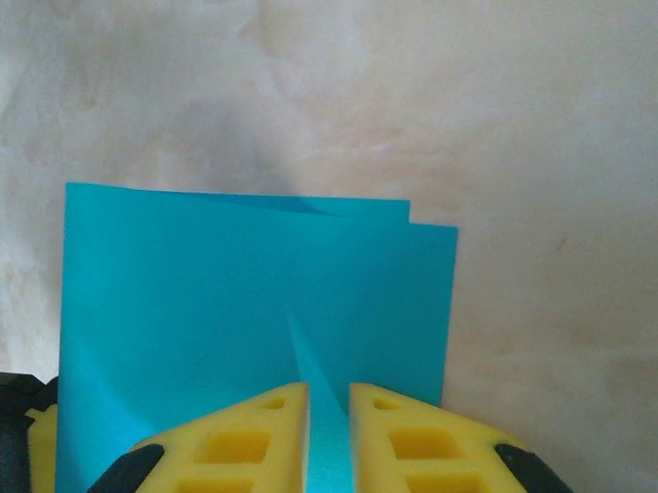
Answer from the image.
How far does the camera sit from the spot at x=246, y=471 in centimeters?
Answer: roughly 5.8 centimeters
between the spot at x=236, y=124 and the spot at x=577, y=101 which is further from camera
Answer: the spot at x=236, y=124
More than 18 centimeters between the camera and the spot at x=483, y=353? Reply YES or NO.
Answer: NO
Quick one: depth of the spot at x=389, y=196 in centimeters?
Answer: roughly 8.6 centimeters
What depth does the camera see the spot at x=113, y=351 at in centimeters?
Answer: roughly 12.1 centimeters
